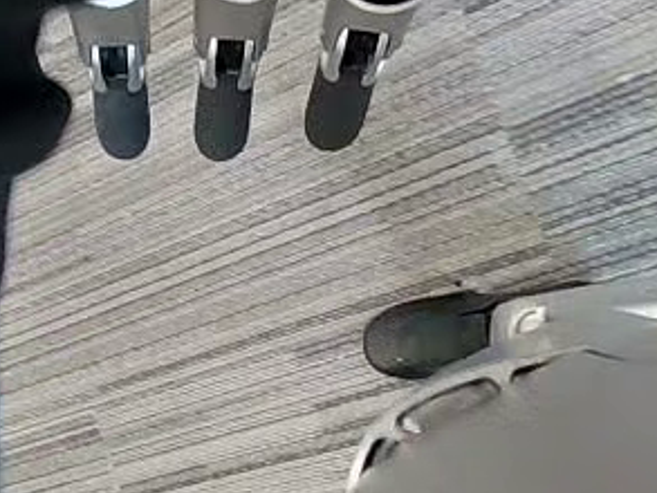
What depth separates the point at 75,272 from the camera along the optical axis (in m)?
0.67

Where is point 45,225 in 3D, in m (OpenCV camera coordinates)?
(-0.295, -0.024, 0.673)

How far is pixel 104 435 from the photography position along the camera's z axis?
67.5 centimetres

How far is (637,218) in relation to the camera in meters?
0.61

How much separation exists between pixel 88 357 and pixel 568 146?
0.48 m

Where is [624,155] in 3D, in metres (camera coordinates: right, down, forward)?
(0.226, -0.071, 0.615)

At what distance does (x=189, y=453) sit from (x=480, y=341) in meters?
0.30

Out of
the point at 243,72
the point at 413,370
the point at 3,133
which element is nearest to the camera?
the point at 3,133

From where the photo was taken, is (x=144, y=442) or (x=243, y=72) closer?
(x=243, y=72)

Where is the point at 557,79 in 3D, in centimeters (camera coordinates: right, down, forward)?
(17.8, -13.4, 61.8)

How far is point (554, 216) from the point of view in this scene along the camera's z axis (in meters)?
0.62

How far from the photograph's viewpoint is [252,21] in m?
0.15

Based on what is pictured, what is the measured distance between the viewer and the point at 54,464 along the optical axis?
68.5 cm

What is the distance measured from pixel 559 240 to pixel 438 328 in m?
0.12

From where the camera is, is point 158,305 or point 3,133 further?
point 158,305

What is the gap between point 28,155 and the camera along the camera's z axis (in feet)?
0.19

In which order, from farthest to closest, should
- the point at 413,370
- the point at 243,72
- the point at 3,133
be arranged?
the point at 413,370, the point at 243,72, the point at 3,133

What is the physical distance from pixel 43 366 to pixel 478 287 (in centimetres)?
43.9

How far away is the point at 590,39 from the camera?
61.6 centimetres

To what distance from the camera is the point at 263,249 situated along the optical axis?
25.30 inches

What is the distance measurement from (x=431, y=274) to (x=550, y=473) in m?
0.46

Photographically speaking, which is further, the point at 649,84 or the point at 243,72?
the point at 649,84

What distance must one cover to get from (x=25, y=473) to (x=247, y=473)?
0.847ft
